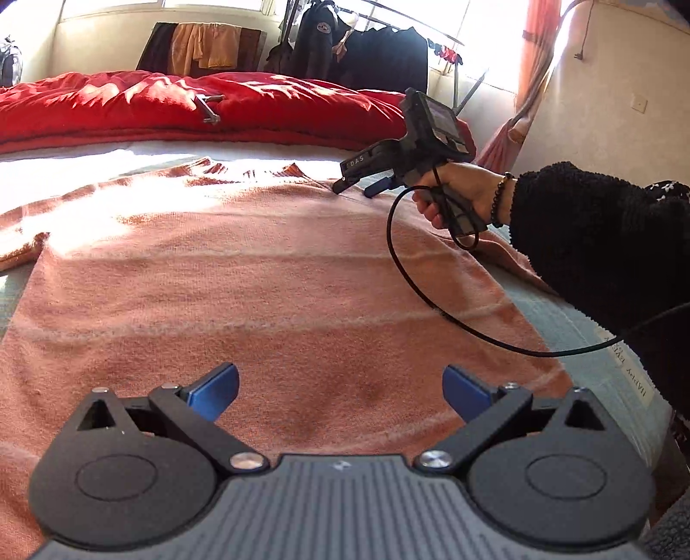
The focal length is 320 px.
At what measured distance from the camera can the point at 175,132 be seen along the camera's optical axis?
1.754 ft

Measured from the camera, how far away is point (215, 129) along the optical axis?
0.582 m

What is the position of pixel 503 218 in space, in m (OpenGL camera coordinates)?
(0.177, 0.079, -0.312)

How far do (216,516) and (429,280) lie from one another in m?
0.295

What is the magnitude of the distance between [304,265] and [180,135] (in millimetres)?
490

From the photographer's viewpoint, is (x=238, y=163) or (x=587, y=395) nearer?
(x=587, y=395)

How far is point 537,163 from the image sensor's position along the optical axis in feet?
4.951

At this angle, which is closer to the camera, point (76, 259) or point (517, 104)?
point (76, 259)

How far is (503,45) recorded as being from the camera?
5.211 ft

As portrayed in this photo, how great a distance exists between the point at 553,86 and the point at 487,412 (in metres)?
2.106

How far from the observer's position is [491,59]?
65.53 inches

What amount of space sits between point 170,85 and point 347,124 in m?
0.445

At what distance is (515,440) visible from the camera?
60 millimetres

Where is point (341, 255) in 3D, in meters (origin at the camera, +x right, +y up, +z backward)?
(0.000, 0.034, -0.309)

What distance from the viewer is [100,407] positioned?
72mm

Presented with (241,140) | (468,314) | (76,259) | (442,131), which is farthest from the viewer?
(241,140)

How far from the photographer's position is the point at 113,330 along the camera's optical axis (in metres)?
0.168

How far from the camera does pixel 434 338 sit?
0.248 meters

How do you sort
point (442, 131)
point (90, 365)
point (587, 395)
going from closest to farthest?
point (587, 395) → point (90, 365) → point (442, 131)

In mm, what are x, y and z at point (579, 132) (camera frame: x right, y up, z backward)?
(1285, 856, -1213)

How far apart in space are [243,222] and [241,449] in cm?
28.3

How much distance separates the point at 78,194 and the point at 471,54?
2.672 m

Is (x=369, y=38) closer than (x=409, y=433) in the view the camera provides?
No
